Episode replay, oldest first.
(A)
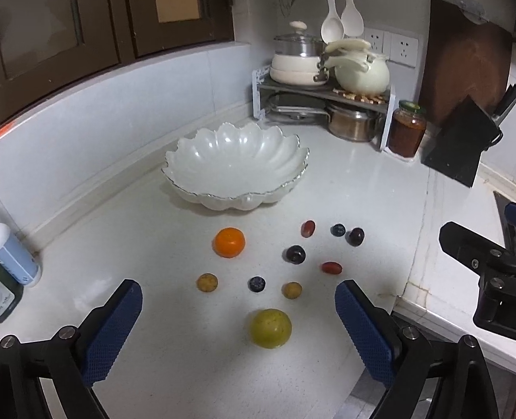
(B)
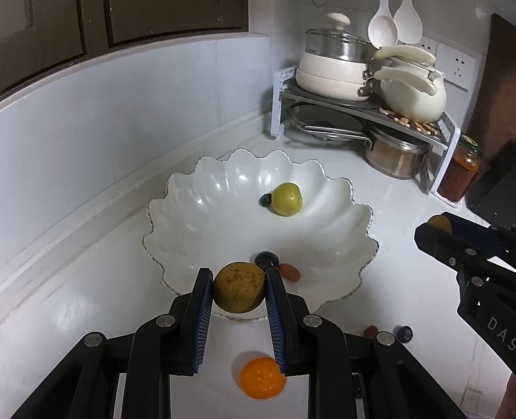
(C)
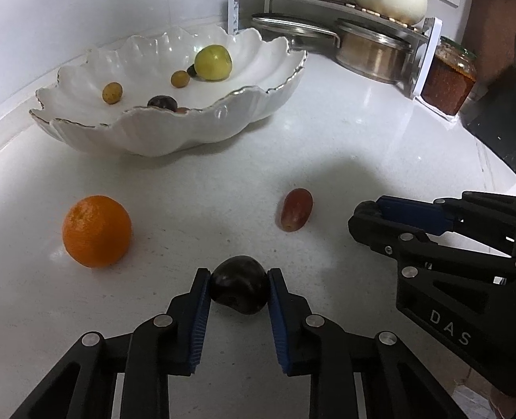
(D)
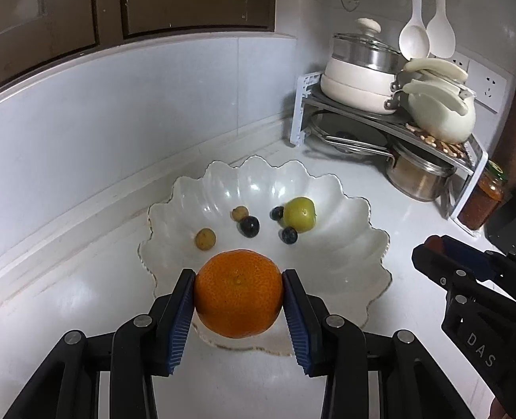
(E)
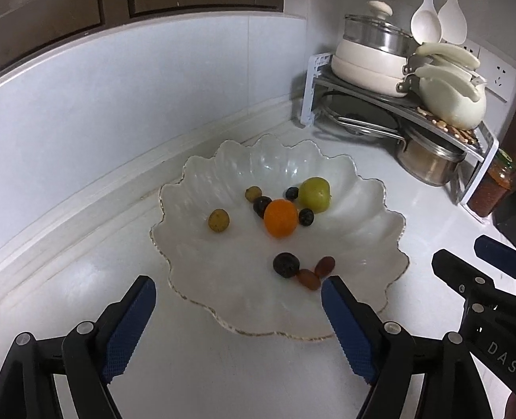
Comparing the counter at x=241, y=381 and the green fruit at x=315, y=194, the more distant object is the green fruit.
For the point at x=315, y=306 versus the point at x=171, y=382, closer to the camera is the point at x=171, y=382.
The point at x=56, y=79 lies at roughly 16.9 centimetres from the camera.
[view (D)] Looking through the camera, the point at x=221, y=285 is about 10.0 centimetres away.
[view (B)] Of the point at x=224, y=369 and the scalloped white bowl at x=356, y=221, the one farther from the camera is the scalloped white bowl at x=356, y=221.
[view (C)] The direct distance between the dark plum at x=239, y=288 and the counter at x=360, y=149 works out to 18.9 centimetres.
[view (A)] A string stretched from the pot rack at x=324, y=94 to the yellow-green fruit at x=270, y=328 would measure 56.4 centimetres.
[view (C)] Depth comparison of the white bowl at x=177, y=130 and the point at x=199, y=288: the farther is the white bowl at x=177, y=130.
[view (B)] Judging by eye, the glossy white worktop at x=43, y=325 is 20.3 centimetres from the camera.
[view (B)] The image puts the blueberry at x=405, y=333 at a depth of 22.6 centimetres.
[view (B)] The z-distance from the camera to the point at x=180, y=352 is 6.1 centimetres.
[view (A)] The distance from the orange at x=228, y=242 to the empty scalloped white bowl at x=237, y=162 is 25.1 centimetres.
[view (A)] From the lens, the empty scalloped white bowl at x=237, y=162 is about 54.1 centimetres away.
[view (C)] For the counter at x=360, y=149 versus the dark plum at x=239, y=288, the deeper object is the counter.
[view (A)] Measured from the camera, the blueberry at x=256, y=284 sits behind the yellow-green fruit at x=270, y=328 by 7.0 centimetres.
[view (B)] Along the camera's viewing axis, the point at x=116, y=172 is 32.5 centimetres out.
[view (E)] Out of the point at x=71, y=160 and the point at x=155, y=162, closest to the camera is the point at x=71, y=160.
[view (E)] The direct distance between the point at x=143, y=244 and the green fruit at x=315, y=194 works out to 23.4 centimetres.
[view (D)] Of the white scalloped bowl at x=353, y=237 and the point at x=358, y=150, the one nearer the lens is the white scalloped bowl at x=353, y=237.
